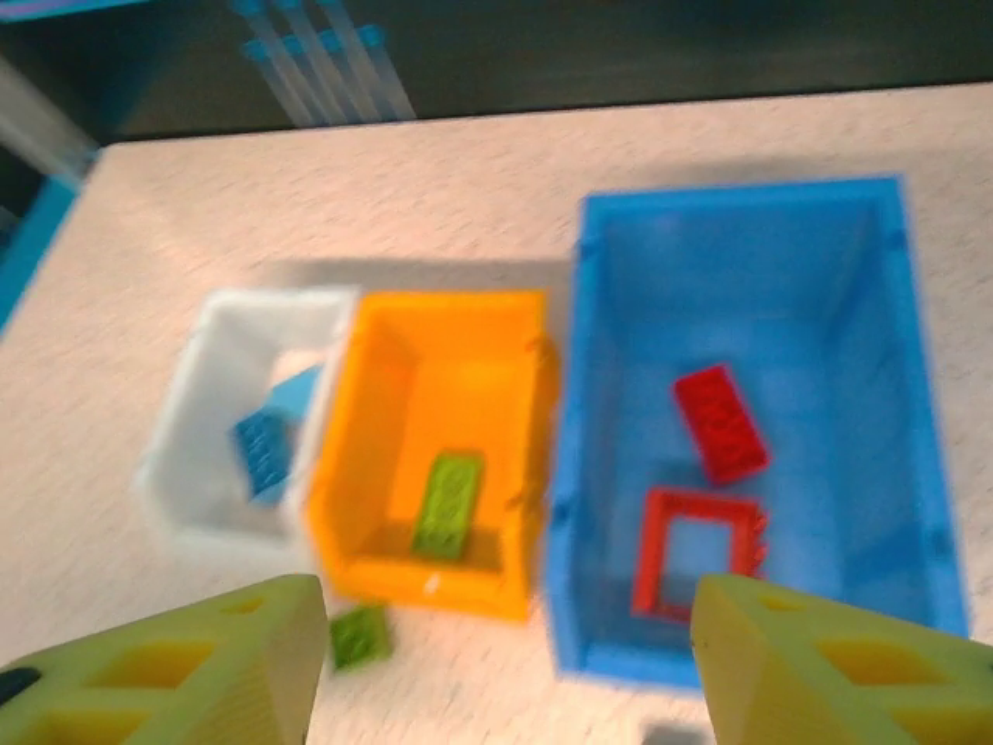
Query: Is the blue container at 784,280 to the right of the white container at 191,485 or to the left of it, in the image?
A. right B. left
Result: A
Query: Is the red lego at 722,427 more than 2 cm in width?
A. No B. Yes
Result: B
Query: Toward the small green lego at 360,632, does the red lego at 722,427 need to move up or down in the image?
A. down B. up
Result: A
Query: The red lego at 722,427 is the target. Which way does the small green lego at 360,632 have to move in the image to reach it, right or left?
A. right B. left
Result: A
